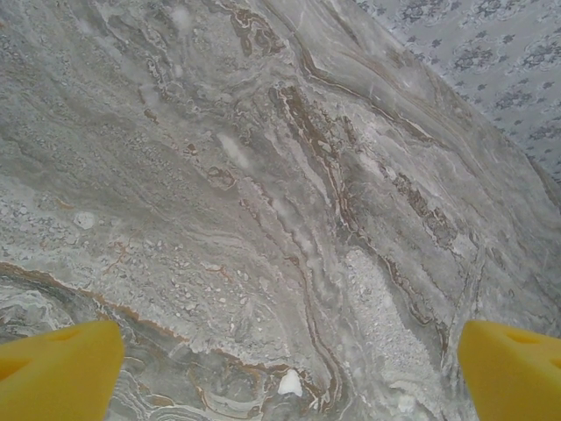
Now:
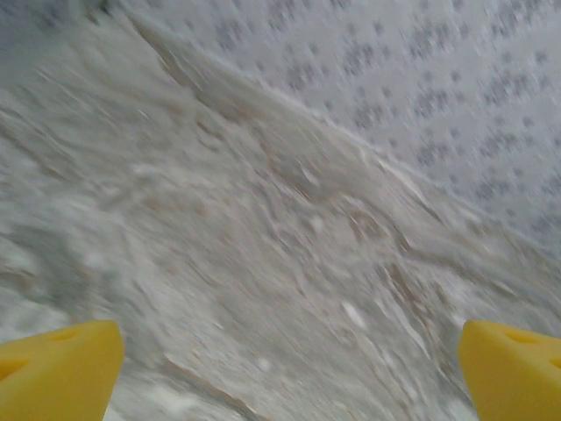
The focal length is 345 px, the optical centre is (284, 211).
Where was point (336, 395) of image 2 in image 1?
[203, 253]
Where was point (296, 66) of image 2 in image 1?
out of view
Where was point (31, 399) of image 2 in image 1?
on the gripper
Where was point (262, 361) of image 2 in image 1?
[82, 216]
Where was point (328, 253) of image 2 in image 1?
[196, 63]
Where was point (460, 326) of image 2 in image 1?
[367, 169]
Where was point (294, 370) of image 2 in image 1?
[139, 225]
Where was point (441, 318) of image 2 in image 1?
[346, 160]
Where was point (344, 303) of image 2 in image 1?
[220, 136]
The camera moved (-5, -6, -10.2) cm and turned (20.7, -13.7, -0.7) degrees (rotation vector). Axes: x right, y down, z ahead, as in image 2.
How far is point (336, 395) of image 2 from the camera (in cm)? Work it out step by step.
In image 1: (203, 253)
Lens distortion: small
Corrected for the turn = (203, 253) rotated by (-20.7, 13.7, 0.7) degrees = (282, 388)
Parallax in x = 282 - 336 = -54 px
Pixels from centre = 282 - 284 = -2 px
Depth = (focal length * move right - pixels from centre * move ahead) / parallax = (345 * (-5) - (-2) * (-10.2)) / (-54) = (-1725 - 20.4) / (-54) = -1745.4 / (-54) = 32.3 cm
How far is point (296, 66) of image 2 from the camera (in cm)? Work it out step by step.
In image 1: out of view, so can't triangulate
Depth by eye: about 48.6 cm
